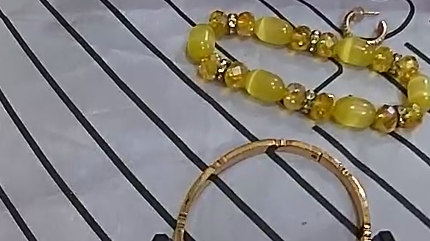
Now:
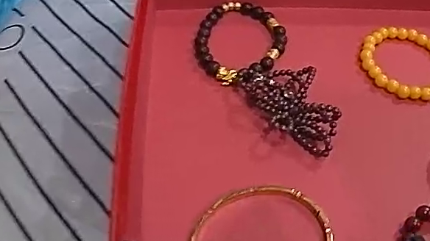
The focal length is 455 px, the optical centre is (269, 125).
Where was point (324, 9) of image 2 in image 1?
out of view
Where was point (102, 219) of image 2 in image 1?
out of view
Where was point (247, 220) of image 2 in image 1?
out of view
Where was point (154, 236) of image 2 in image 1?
out of view
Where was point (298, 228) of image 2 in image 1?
out of view
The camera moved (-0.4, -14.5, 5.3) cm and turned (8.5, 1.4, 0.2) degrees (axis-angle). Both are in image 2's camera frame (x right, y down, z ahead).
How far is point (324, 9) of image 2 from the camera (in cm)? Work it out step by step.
Same point in image 1: out of view, so can't triangulate
Estimated depth ≈ 30.0 cm
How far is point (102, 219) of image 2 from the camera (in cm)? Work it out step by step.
Same point in image 1: out of view, so can't triangulate
Estimated depth ≈ 18.9 cm
